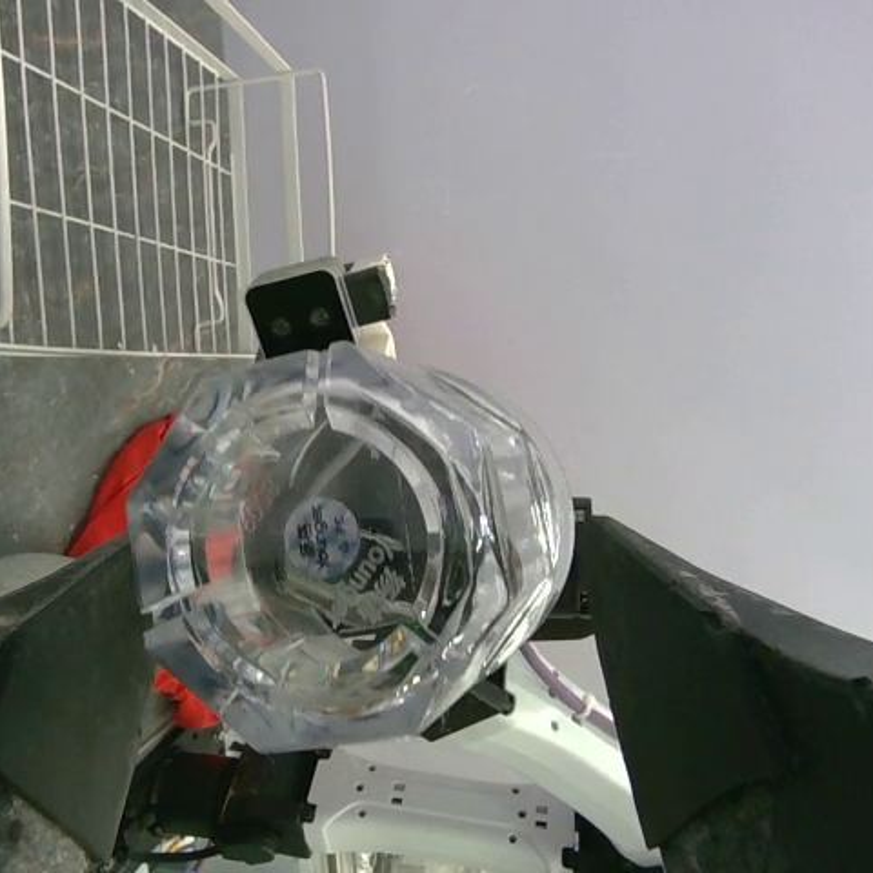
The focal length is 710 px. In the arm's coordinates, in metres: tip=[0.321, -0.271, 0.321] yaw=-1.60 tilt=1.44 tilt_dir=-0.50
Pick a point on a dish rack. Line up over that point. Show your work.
Dish rack: at (22, 180)
Where the gripper would land: (376, 526)
Offset right in the picture: about 0.200 m, ignoring height (the point only appears left of the landing spot because of the viewpoint)
Offset up in the picture: about 0.252 m
Picture right, in the arm's axes = (cos(yaw), sin(yaw)) = (cos(-1.60), sin(-1.60)) = (-0.029, -1.000)
Picture up, in the arm's axes = (-sin(yaw), cos(yaw)) = (1.000, -0.029)
Move = offset right * picture right + offset up * picture up = 0.200 * (-0.029, -1.000) + 0.252 * (1.000, -0.029) = (0.246, -0.207) m
Goal = tip + move = (0.321, -0.271) + (0.246, -0.207) = (0.567, -0.478) m
Distance to move = sqrt(0.246^2 + (-0.207)^2) = 0.322 m
Lined up already (within 0.02 m)? 0.322 >= 0.02, so no
